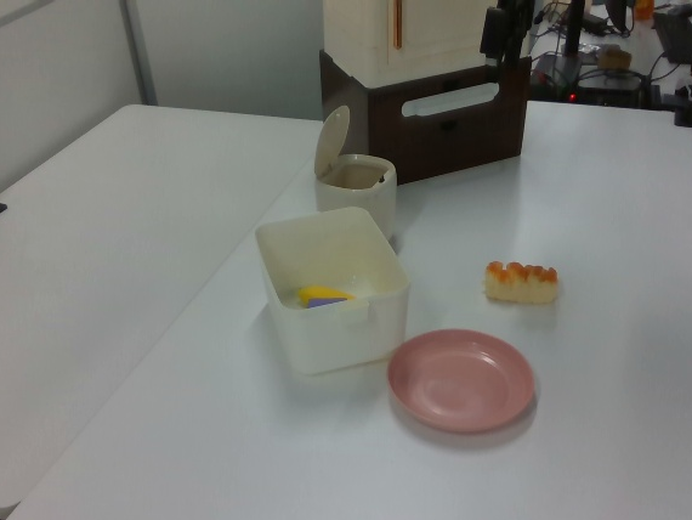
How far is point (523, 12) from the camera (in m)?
1.041
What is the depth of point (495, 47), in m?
1.004
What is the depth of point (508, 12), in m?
1.005
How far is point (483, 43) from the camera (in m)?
1.010
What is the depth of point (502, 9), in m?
1.008
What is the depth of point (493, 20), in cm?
99.1
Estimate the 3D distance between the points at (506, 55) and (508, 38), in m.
0.102
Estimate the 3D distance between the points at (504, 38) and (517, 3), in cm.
5.1
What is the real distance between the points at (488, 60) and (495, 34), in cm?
4.4
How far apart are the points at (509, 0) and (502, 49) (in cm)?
6.3
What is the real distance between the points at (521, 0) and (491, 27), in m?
0.075
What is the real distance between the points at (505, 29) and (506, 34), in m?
0.012
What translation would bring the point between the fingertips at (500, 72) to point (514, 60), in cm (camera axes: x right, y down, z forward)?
2.6, -2.6, 2.5
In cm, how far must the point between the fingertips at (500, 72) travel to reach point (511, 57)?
4.5
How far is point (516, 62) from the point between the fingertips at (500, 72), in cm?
4.5
